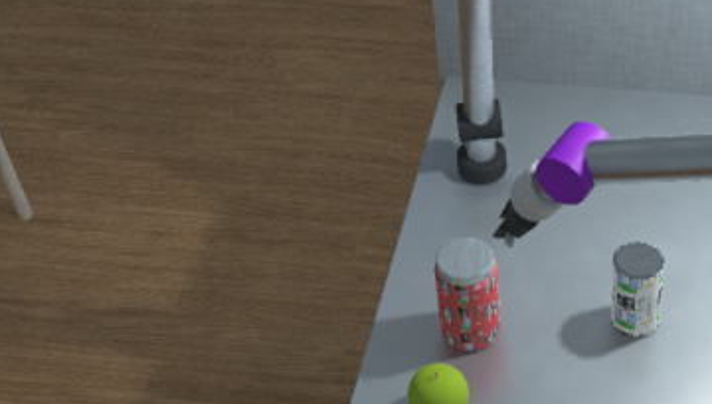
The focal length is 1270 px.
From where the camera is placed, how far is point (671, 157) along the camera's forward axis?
1.18 metres

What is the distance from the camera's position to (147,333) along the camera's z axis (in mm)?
2639

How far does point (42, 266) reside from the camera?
110.60 inches

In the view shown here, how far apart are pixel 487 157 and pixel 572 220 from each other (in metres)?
0.16

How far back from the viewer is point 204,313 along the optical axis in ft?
8.72

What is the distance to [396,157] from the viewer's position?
292.5cm

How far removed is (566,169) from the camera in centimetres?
122.5

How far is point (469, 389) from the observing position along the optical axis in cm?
162.8

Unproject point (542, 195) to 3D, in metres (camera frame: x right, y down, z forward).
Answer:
(0.194, -0.007, 1.310)

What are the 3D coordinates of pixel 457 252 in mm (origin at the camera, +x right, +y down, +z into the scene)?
(128, 64, 1604)

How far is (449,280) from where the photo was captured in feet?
5.19

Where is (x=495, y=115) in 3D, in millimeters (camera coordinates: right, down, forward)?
(200, -124, 1817)

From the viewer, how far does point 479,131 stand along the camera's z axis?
182.4 centimetres
